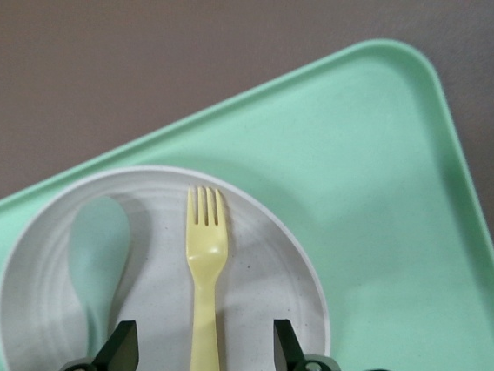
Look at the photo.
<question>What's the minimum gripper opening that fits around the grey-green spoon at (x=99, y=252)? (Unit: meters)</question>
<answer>approximately 0.028 meters</answer>
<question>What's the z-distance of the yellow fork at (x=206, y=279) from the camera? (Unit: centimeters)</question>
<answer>approximately 20.4 centimeters</answer>
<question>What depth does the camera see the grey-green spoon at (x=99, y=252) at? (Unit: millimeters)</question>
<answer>approximately 192 millimeters</answer>
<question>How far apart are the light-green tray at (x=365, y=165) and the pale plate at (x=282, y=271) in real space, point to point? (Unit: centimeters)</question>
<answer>approximately 7.9 centimeters</answer>
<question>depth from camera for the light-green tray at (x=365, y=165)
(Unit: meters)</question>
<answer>approximately 0.196 meters</answer>
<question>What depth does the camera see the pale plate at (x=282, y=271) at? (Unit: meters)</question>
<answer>approximately 0.202 meters</answer>
